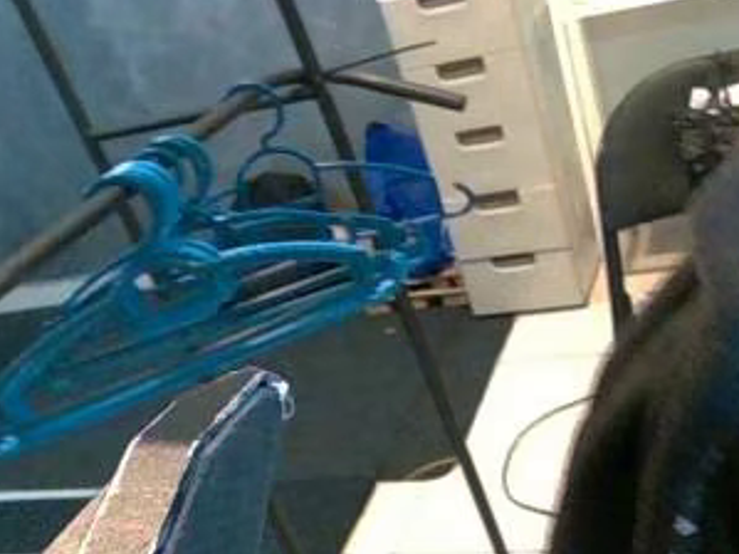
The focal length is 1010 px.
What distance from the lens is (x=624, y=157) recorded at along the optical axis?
1.135 metres

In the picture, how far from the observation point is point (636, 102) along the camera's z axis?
1116 mm

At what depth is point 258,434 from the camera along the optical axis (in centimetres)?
10.0

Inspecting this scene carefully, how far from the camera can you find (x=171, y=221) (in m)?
0.646
